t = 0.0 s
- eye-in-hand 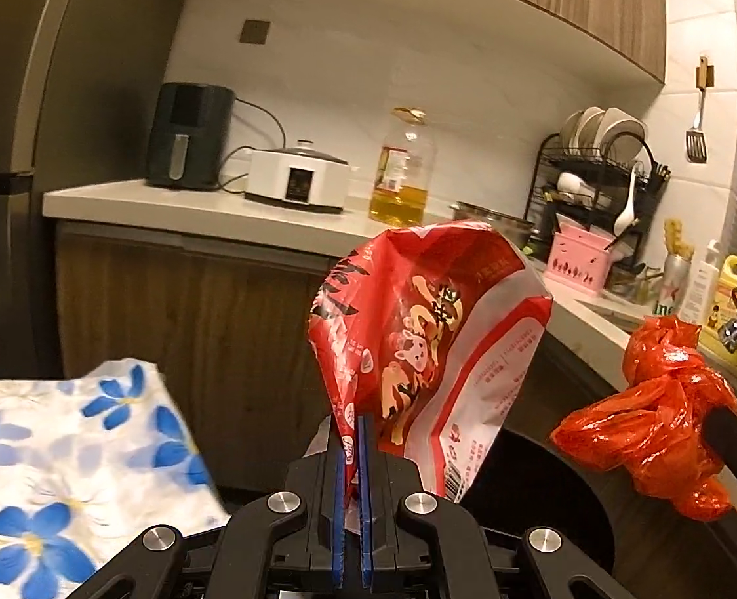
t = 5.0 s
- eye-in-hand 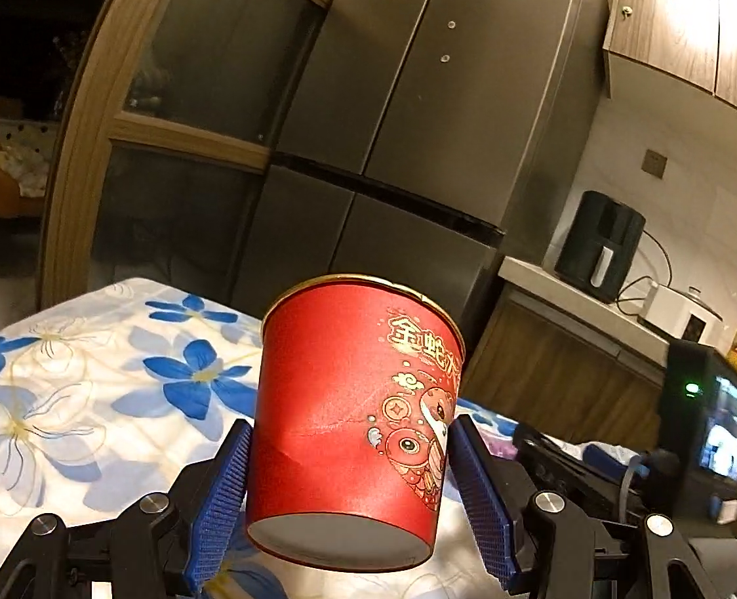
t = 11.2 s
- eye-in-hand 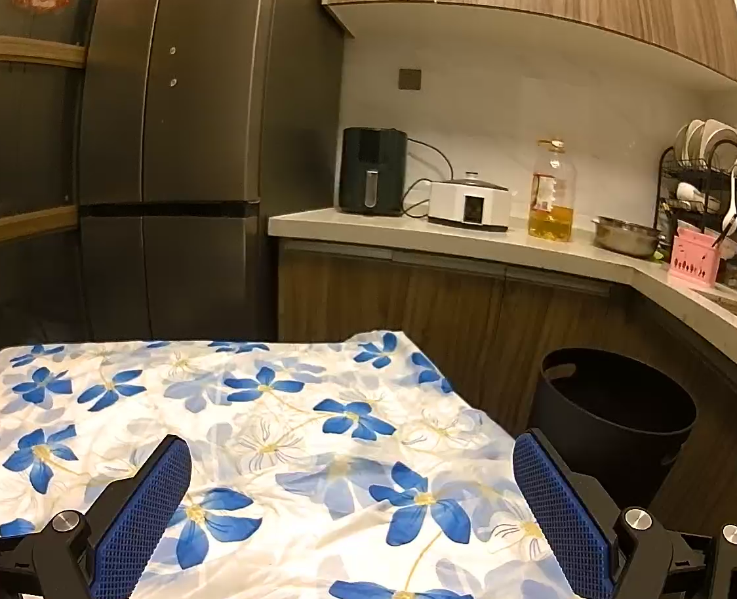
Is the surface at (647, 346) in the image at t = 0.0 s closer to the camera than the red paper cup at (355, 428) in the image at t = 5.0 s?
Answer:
no
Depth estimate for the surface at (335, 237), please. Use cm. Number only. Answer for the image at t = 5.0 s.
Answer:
100.2
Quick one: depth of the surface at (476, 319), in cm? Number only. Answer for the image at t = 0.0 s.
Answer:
17.5
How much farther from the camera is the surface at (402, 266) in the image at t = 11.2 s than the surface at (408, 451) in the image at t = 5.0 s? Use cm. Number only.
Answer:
94.0
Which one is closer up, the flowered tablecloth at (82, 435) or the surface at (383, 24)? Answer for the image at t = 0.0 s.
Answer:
flowered tablecloth at (82, 435)
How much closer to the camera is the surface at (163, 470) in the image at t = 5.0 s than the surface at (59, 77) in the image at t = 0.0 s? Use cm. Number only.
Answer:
35.7
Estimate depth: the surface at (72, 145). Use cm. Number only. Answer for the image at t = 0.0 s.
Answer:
68.2
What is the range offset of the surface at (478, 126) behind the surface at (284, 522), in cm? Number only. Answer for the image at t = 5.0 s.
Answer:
70.0
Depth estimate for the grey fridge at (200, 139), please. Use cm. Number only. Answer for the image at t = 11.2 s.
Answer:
91.9
